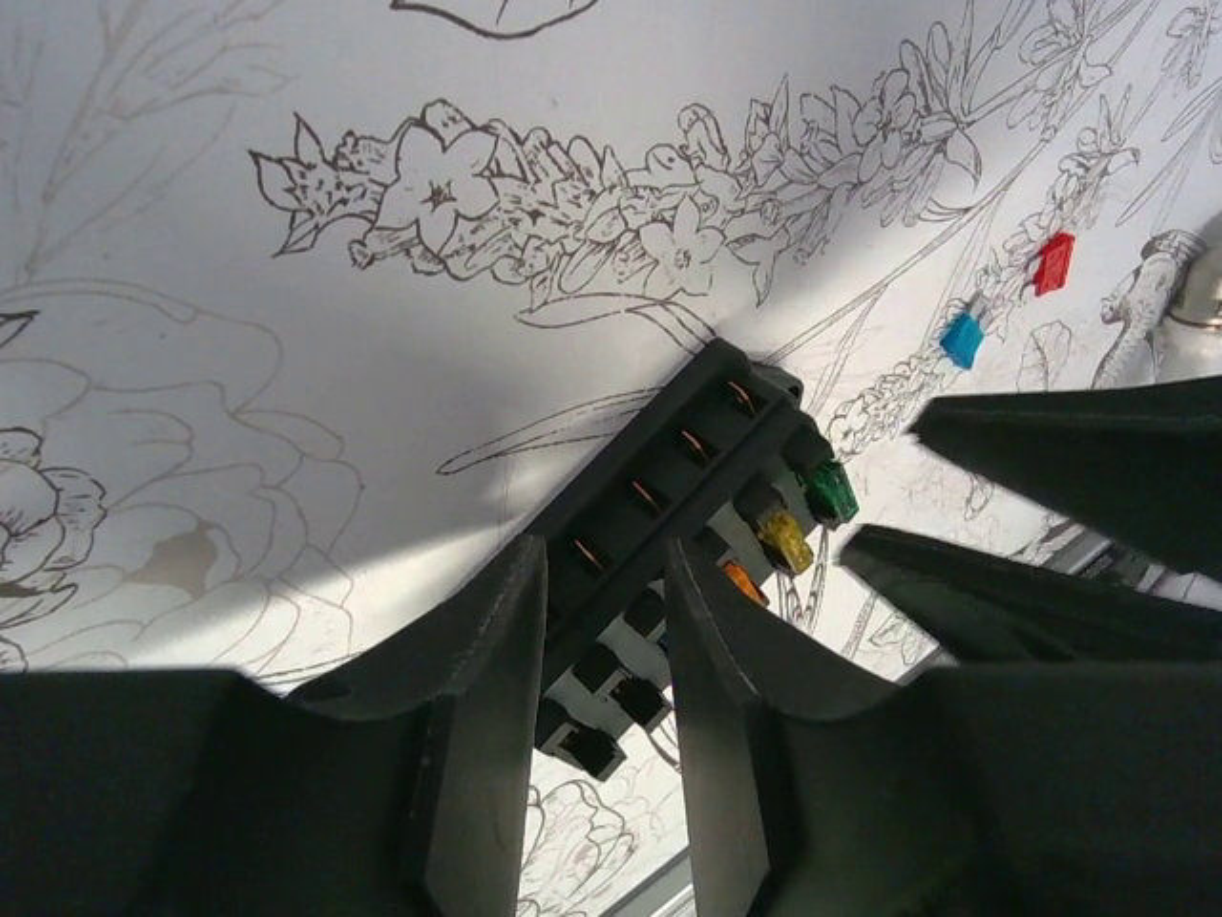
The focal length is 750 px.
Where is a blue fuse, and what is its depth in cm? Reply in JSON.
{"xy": [961, 342], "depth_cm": 23.1}
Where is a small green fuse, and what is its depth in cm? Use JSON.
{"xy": [829, 491], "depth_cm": 16.7}
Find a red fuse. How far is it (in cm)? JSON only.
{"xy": [1058, 253], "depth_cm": 24.2}
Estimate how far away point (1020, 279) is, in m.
0.241
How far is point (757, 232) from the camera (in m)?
0.161
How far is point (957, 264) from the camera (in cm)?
21.5
